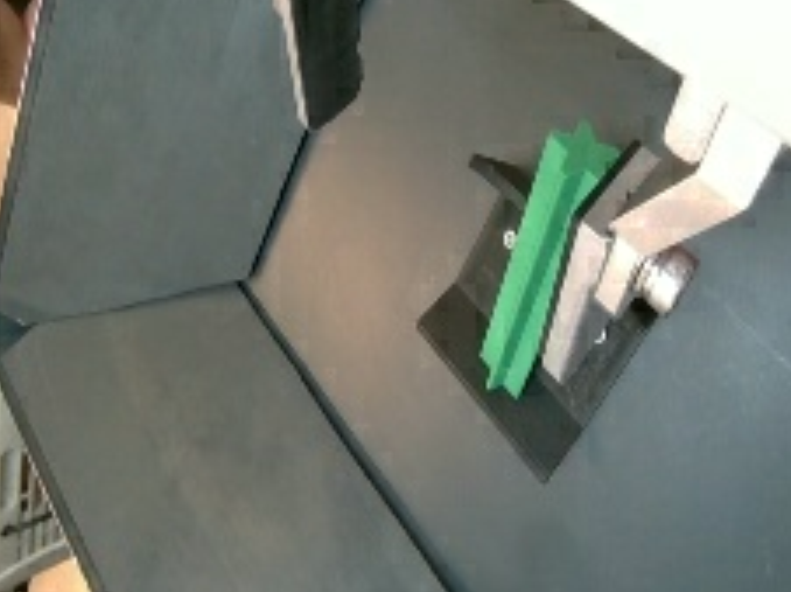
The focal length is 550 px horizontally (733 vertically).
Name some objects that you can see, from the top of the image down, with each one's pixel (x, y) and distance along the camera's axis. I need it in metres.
green star-shaped bar: [572, 166]; 0.251 m
black plastic holder: [547, 418]; 0.368 m

